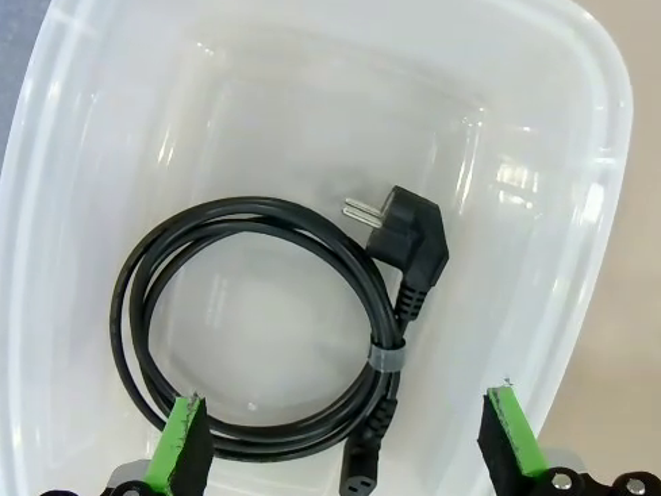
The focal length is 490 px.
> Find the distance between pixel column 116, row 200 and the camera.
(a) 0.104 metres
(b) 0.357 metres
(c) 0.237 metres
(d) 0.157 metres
(c) 0.237 metres
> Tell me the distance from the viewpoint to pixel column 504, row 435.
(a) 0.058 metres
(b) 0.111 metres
(b) 0.111 metres
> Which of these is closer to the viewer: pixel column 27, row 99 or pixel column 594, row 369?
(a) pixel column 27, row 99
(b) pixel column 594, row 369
(a) pixel column 27, row 99
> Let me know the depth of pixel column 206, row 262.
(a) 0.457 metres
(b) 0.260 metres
(b) 0.260 metres
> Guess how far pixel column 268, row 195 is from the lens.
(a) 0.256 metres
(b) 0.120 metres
(a) 0.256 metres
